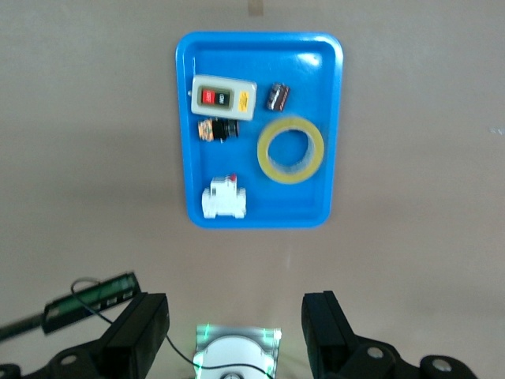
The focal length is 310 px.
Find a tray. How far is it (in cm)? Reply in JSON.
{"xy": [260, 209], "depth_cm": 58.7}
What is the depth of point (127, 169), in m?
0.563
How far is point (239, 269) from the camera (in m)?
0.640
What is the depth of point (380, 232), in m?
0.616
